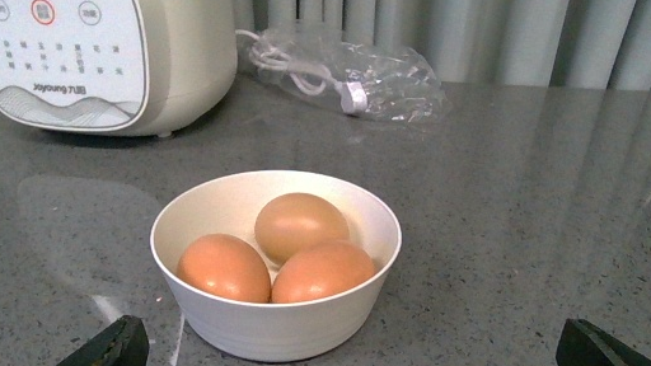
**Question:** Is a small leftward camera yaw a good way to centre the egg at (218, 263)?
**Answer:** Yes.

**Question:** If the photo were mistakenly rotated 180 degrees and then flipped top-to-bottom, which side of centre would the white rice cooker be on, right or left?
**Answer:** Right.

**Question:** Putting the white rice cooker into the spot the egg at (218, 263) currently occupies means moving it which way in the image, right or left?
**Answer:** Right.

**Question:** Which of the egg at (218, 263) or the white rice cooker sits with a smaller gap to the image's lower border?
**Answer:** The egg.

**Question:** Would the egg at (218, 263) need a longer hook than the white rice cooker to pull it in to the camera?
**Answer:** No.

